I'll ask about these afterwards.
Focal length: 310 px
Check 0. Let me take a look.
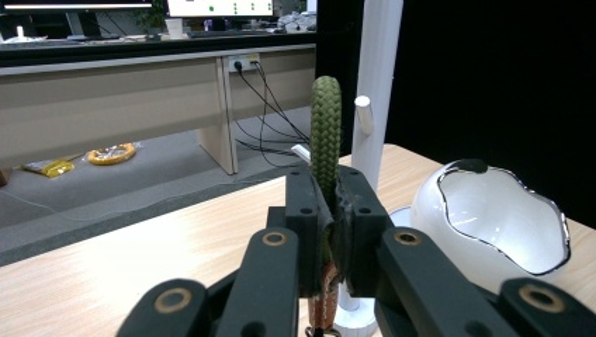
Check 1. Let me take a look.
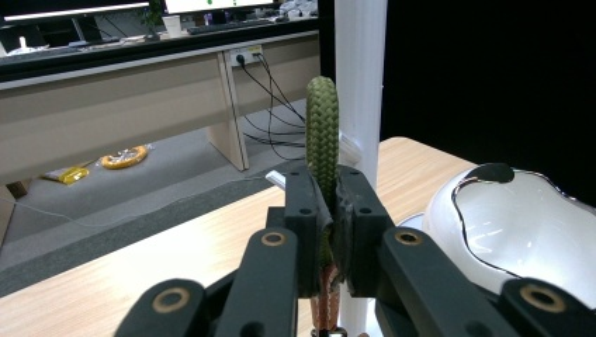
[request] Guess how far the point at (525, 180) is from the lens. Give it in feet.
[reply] 0.9
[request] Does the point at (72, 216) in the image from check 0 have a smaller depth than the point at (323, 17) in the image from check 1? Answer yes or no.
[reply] no
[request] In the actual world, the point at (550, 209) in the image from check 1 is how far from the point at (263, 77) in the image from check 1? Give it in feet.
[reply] 4.9
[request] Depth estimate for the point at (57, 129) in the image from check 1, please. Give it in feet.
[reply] 4.1
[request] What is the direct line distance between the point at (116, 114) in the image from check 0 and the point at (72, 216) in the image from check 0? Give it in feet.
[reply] 1.9
